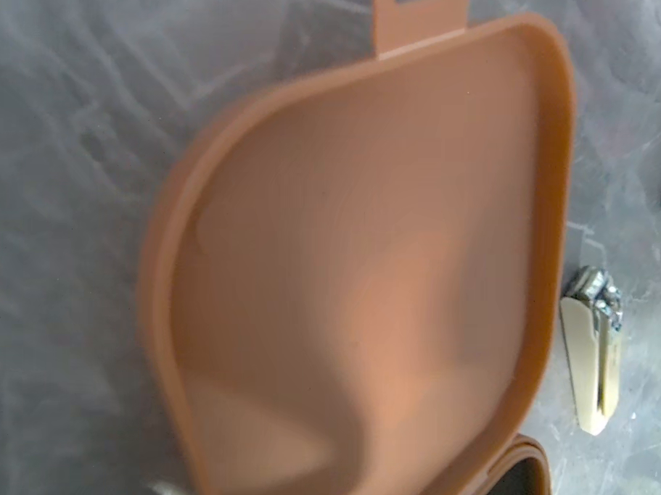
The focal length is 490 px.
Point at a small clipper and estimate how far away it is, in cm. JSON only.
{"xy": [588, 303], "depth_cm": 17.7}
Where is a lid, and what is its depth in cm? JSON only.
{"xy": [351, 258], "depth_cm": 10.5}
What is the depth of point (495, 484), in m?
0.15
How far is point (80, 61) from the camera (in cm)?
7.0
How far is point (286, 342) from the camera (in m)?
0.10
